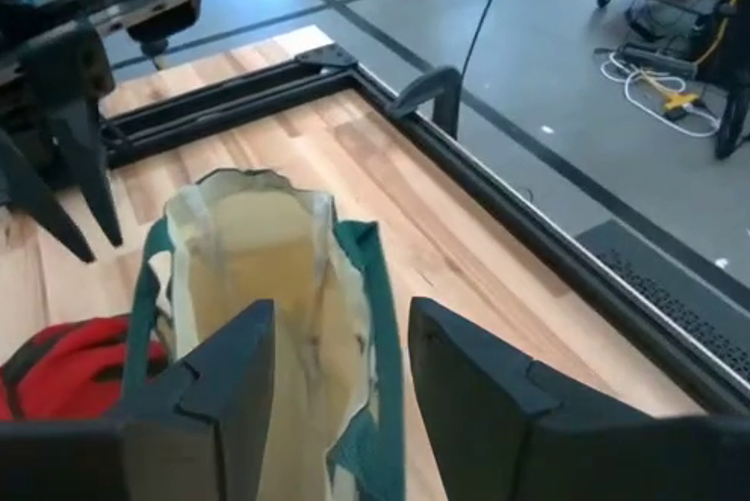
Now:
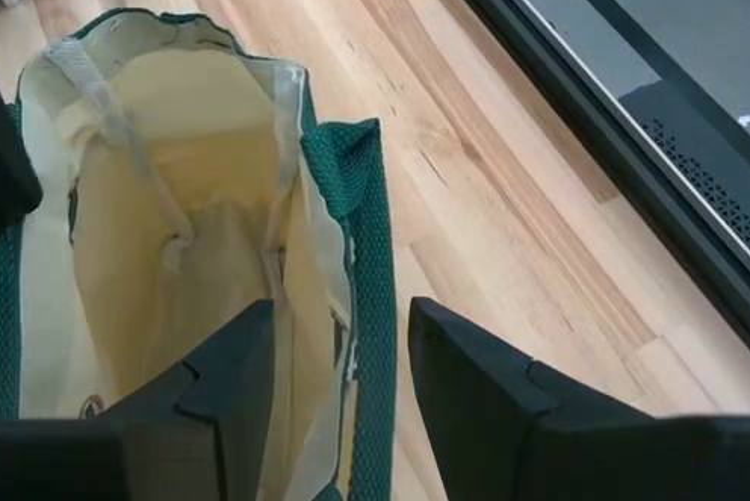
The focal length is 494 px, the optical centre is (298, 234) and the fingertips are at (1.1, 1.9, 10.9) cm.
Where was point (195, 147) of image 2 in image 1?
[259, 255]
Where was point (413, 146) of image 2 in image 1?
[409, 265]
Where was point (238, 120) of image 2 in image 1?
[287, 234]
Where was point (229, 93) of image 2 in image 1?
[282, 216]
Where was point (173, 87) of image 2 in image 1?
[250, 212]
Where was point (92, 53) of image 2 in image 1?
[203, 193]
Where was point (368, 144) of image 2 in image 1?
[372, 235]
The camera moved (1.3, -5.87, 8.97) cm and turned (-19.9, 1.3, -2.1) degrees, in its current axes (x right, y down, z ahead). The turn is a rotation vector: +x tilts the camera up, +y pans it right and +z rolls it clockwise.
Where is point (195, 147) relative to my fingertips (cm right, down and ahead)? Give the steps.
Match in image 1: (259, 255)
Lens distortion: small
With the camera's turn undone = (259, 255) rotated by (19.9, -1.3, 2.1) degrees = (248, 77)
Parallax in y = 77 - 147 = -70 px
Pixels from centre = 77 - 234 = -157 px
Depth = (focal length * move down - pixels from centre * move ahead) / parallax = (494 * (-5.87) - (-157) * 8.97) / (-70) = (-2899.78 - (-1408.29)) / (-70) = -1491.49 / (-70) = 21.3 cm
Right of the camera = (x - centre x) * depth / focal length = (195 - 298) * 21.3 / 494 = -4.4 cm
Down from the camera = (y - centre y) * depth / focal length = (147 - 234) * 21.3 / 494 = -3.8 cm
From the fingertips = (right, down, depth) - fingertips = (-4.4, -3.8, 21.3) - (1.1, 1.9, 10.9) = (-5.5, -5.7, 10.4) cm
Is that point where the fingertips would close? no
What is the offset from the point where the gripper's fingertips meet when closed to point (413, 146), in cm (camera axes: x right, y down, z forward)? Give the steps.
Match in image 1: (409, 265)
Lens distortion: small
With the camera's turn undone = (409, 265) rotated by (19.9, -1.3, 2.1) degrees = (403, 94)
Parallax in y = 94 - 146 = -52 px
Pixels from centre = 94 - 234 = -140 px
Depth = (focal length * move down - pixels from centre * move ahead) / parallax = (494 * (-5.87) - (-140) * 8.97) / (-52) = (-2899.78 - (-1255.8)) / (-52) = -1643.98 / (-52) = 31.6 cm
Right of the camera = (x - centre x) * depth / focal length = (413 - 298) * 31.6 / 494 = 7.4 cm
Down from the camera = (y - centre y) * depth / focal length = (146 - 234) * 31.6 / 494 = -5.6 cm
From the fingertips = (right, down, depth) - fingertips = (7.4, -5.6, 31.6) - (1.1, 1.9, 10.9) = (6.3, -7.5, 20.7) cm
Is that point where the fingertips would close? no
